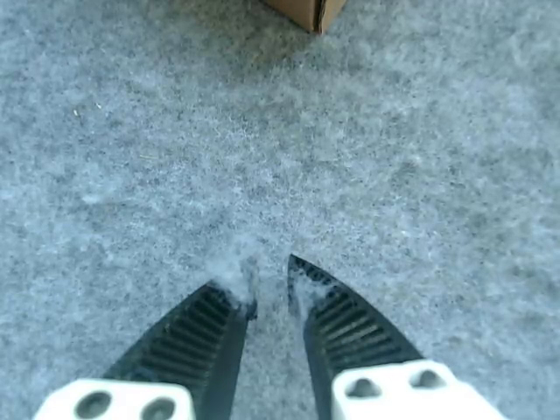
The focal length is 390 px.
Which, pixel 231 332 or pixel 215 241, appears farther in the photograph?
pixel 215 241

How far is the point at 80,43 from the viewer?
0.139 meters

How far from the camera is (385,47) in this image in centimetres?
13.1

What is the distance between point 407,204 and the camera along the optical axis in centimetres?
12.8

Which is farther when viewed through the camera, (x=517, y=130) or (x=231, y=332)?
(x=517, y=130)

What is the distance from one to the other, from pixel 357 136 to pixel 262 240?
0.046m

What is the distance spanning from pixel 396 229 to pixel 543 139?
0.177ft

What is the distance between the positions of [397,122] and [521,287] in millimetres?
65

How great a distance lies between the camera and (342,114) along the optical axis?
131 millimetres

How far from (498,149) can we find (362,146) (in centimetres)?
4.2

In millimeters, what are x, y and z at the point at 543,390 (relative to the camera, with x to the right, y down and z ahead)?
(82, 56, 121)

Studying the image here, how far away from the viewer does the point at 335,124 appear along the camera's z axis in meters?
0.131

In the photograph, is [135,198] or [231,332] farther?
[135,198]

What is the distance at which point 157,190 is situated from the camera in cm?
13.5

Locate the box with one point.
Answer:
(306, 11)

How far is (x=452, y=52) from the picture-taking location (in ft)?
0.424

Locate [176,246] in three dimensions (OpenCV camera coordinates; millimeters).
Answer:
(-35, 12, 133)

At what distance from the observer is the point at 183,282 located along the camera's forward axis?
133 millimetres
